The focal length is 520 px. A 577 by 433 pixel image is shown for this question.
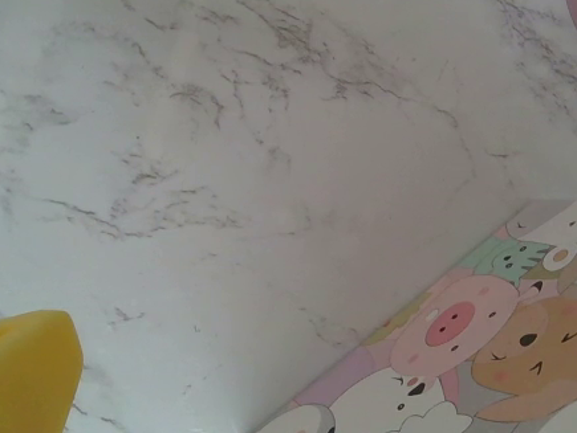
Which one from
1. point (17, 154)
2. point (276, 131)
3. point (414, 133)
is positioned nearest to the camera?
point (17, 154)

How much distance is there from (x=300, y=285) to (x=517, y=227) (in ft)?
0.412

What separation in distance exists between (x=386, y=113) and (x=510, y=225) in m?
0.098

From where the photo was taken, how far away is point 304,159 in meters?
0.254

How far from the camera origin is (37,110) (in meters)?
0.219

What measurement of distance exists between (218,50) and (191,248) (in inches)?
3.62

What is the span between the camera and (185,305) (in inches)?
9.55

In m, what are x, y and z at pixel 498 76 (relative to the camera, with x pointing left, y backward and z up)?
(-0.121, -0.284, 0.081)

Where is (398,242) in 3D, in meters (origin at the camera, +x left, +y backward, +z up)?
(-0.059, -0.272, -0.014)

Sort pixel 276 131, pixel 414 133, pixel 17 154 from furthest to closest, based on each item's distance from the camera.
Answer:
pixel 414 133, pixel 276 131, pixel 17 154

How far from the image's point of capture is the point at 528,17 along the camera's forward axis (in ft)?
0.945

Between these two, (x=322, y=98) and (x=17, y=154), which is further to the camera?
(x=322, y=98)

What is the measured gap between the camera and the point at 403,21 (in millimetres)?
265

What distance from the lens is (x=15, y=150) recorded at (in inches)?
8.58

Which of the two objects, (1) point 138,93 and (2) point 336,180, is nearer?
(1) point 138,93

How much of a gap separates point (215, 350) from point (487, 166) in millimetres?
177

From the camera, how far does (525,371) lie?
18.6 cm

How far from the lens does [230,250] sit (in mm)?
247

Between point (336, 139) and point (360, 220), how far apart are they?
1.70 inches

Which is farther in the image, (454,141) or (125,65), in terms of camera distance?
(454,141)

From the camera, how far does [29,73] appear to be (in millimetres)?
217

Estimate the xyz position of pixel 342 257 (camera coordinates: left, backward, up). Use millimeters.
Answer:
(-28, -264, -21)

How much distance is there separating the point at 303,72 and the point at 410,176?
0.260 ft
